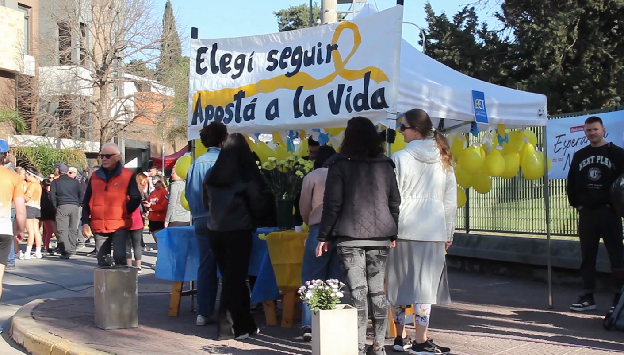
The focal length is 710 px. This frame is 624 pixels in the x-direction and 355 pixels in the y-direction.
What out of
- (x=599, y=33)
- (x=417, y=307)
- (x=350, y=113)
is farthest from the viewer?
(x=599, y=33)

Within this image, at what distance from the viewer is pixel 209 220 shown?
6.40m

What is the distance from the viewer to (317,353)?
204 inches

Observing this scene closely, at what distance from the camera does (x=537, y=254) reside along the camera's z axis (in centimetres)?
1040

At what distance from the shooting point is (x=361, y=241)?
5315 millimetres

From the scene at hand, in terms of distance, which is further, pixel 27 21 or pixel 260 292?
pixel 27 21

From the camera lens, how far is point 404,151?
18.8ft

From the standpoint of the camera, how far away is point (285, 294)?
7008 mm

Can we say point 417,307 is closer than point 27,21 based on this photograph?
Yes

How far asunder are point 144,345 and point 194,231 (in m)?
1.34

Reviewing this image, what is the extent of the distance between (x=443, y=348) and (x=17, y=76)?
27738 millimetres

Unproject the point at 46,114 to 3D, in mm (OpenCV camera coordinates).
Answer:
(-11599, -2740, 31024)

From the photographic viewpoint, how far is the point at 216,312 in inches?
308

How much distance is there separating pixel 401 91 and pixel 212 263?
2493 mm

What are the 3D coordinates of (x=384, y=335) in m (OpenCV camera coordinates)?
(0.56, 1.23, 5.57)

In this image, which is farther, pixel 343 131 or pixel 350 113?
pixel 343 131

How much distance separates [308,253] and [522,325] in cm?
256

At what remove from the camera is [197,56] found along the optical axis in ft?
28.2

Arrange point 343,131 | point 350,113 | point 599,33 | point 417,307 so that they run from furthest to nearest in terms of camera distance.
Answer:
point 599,33, point 343,131, point 350,113, point 417,307

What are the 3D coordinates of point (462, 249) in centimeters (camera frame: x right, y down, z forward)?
(248, 119, 1179)

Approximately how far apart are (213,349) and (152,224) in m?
7.35

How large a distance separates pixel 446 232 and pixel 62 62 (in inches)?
1133

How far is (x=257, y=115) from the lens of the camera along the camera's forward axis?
305 inches
